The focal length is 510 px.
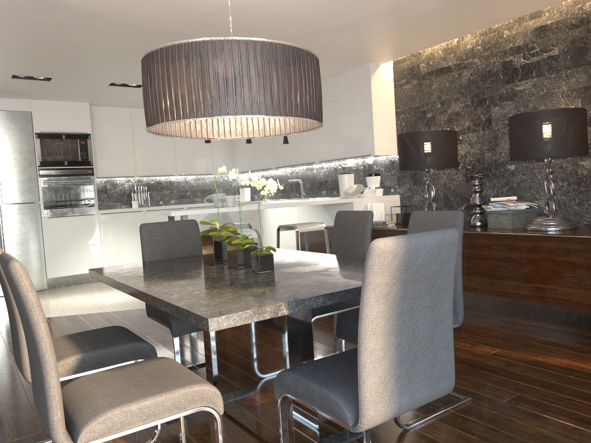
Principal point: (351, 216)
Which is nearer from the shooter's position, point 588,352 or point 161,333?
point 588,352

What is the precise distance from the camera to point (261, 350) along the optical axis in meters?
2.20

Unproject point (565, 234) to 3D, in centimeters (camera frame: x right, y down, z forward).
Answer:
(155, 13, 367)

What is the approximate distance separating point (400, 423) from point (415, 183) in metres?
3.76

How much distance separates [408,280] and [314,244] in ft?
15.7

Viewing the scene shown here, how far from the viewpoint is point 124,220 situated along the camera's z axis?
7314 millimetres

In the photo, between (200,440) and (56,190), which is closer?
(200,440)

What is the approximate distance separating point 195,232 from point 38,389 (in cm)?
187

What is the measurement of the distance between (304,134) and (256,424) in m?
4.97

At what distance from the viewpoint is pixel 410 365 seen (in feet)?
5.03

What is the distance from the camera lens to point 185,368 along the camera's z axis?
188 cm

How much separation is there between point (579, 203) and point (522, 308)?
104cm

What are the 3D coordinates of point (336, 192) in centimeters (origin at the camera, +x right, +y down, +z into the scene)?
(-20, -33, 691)

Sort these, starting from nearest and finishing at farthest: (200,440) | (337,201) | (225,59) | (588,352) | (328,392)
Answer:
(328,392) → (225,59) → (200,440) → (588,352) → (337,201)

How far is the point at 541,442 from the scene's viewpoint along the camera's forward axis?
2.13 meters

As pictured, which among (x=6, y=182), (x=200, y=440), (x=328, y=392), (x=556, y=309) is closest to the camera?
(x=328, y=392)

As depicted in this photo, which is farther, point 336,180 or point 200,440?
point 336,180

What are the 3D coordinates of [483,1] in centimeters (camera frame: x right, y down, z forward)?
(103, -167, 395)

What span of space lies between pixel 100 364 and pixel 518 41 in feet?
13.8

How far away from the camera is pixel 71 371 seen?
6.80 feet

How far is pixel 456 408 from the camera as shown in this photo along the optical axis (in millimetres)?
2491

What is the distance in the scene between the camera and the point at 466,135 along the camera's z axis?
5159 millimetres

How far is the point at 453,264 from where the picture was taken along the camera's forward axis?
1612 millimetres
